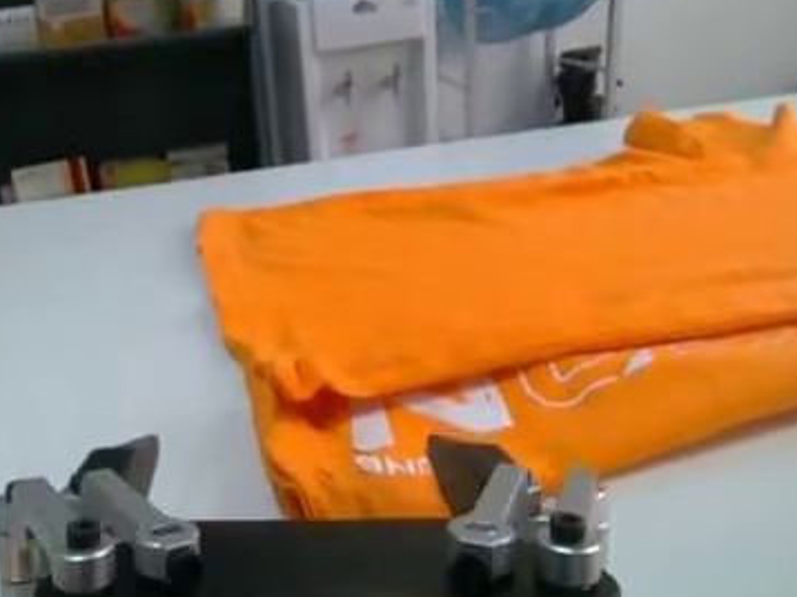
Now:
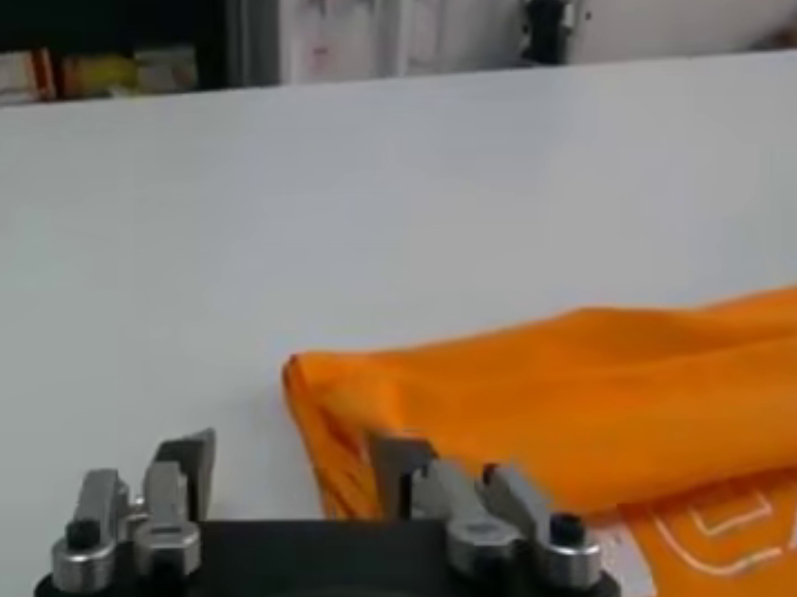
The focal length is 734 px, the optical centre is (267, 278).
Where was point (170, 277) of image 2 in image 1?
[157, 360]
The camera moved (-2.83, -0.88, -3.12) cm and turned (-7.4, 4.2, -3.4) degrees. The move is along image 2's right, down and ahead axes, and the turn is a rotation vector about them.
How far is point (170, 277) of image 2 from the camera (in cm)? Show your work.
Same point in image 1: (157, 360)
Lens distortion: small
Corrected for the turn = (157, 360) rotated by (7.4, -4.2, 3.4) degrees = (100, 257)
Disparity in x = 100 - 170 = -70 px
Pixels from centre = 100 - 267 = -167 px
Depth = (focal length * move right - pixels from centre * move ahead) / disparity = (734 * (-2.83) - (-167) * (-3.12)) / (-70) = (-2077.22 - 521.04) / (-70) = -2598.26 / (-70) = 37.1 cm
